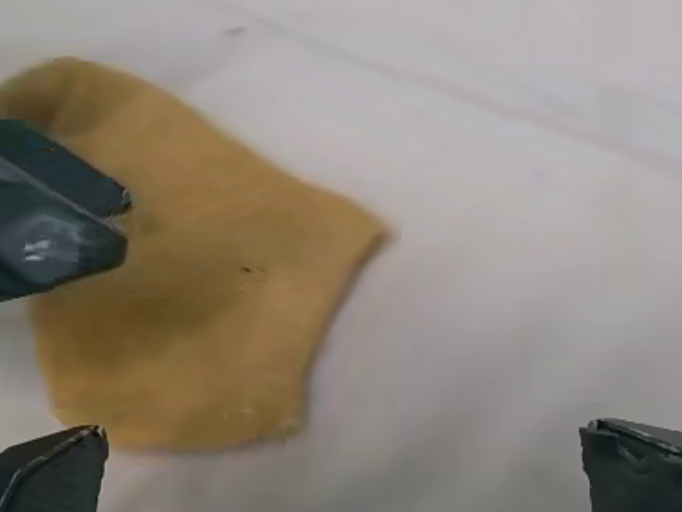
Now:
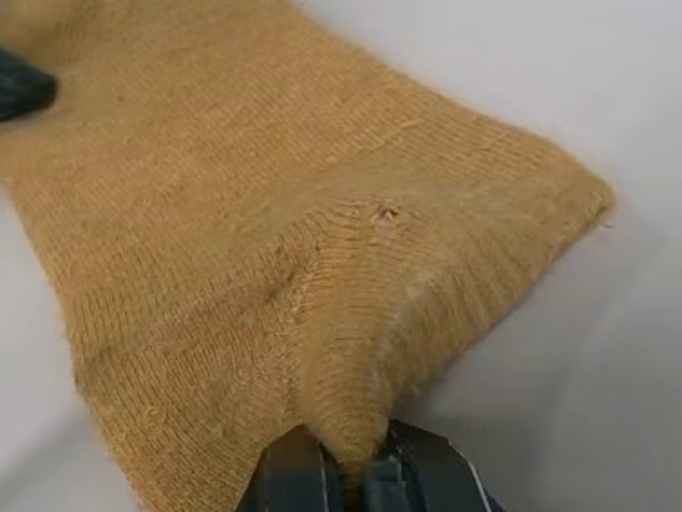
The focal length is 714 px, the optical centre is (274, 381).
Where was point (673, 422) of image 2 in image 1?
[392, 376]
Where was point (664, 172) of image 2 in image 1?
[409, 234]
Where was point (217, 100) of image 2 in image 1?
[136, 180]
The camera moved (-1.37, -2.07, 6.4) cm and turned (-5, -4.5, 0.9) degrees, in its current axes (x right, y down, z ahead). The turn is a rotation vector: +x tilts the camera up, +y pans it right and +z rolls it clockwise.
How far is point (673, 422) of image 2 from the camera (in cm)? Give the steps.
Match in image 1: (392, 376)
Lens distortion: small
Corrected for the turn = (392, 376) rotated by (5, 4.5, -0.9) degrees = (451, 311)
Shift in x = 451 - 673 = -222 px
Pixels from centre = 451 - 274 = 177 px
Depth = (focal length · move right - pixels from centre · move ahead) / shift = (714 · (-1.37) - 177 · 6.4) / (-222) = (-978.18 - 1132.8) / (-222) = -2110.98 / (-222) = 9.5 cm
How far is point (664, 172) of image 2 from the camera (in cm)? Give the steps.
Match in image 1: (409, 234)
Lens distortion: too large to triangulate
Depth by eye ≈ 11.1 cm
